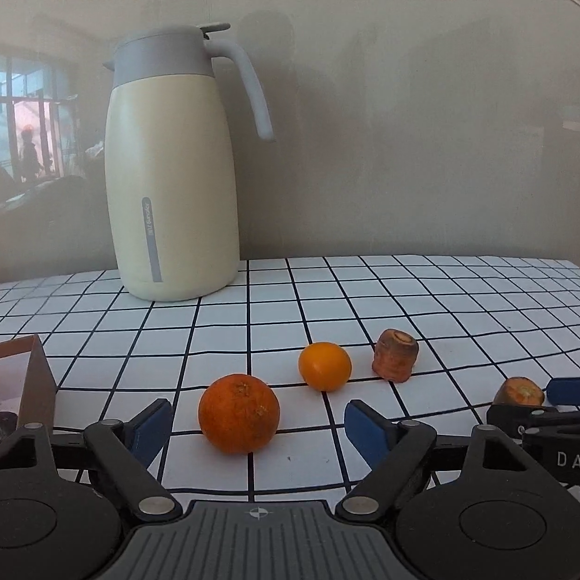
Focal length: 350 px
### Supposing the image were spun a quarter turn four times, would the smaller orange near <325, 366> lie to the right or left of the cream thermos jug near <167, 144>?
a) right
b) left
a) right

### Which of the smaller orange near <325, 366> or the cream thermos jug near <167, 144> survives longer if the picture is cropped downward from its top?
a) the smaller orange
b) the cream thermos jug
a) the smaller orange

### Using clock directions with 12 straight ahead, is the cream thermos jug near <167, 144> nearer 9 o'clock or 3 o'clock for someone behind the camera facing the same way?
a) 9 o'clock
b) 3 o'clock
a) 9 o'clock

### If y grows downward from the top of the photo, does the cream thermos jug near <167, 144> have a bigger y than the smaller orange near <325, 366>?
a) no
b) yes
a) no

